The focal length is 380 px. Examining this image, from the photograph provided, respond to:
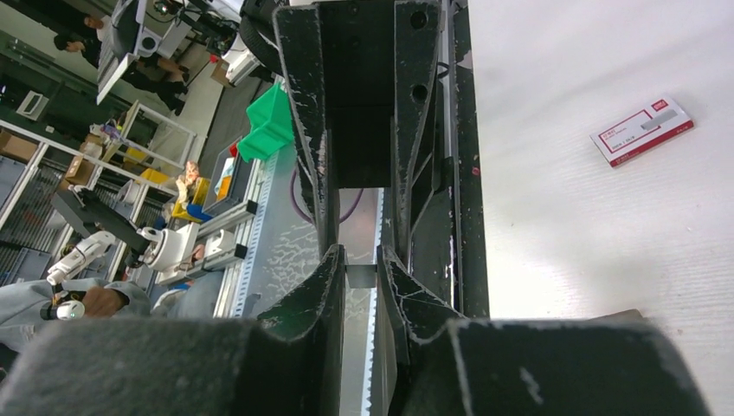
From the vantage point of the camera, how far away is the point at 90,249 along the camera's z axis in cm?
86.2

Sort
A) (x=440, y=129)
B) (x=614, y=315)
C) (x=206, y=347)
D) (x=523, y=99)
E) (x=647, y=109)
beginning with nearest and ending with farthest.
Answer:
(x=206, y=347), (x=614, y=315), (x=647, y=109), (x=523, y=99), (x=440, y=129)

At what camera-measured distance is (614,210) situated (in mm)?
340

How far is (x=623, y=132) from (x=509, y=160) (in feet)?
0.39

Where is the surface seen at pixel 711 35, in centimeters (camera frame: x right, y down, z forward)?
(31.6, -15.9, 34.1)

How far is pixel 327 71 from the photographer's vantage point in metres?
0.18

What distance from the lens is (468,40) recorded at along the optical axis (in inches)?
22.77

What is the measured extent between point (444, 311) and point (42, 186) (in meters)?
3.86

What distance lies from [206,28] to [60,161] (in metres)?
2.72

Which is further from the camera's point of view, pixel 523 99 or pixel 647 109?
pixel 523 99

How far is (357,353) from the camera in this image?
1.577 feet

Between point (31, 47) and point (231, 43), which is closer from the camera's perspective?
point (231, 43)

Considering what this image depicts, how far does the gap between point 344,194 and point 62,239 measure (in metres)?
3.29

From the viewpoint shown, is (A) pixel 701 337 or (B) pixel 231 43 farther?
(B) pixel 231 43

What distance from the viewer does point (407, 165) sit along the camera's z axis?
6.51 inches

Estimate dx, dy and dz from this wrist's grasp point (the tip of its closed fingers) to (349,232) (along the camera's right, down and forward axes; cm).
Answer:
(-2.3, 2.0, 43.8)

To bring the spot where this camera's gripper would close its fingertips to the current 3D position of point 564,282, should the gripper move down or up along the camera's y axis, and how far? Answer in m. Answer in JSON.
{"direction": "down", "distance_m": 0.052}

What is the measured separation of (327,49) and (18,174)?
3.79 m

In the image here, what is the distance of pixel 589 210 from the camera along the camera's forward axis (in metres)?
0.36

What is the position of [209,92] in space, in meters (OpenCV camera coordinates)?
(-1.937, -1.451, 4.623)

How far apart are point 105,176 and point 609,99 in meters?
3.88

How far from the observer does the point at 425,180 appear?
0.21 metres

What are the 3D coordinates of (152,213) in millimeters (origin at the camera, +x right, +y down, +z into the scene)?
(-1914, 39, 3353)

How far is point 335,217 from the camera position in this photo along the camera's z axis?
0.543 feet

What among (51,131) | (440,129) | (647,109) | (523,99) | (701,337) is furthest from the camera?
(51,131)

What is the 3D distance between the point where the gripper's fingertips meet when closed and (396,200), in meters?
0.03

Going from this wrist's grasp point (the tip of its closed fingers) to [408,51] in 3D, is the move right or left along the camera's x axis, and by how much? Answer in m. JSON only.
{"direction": "right", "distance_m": 0.021}
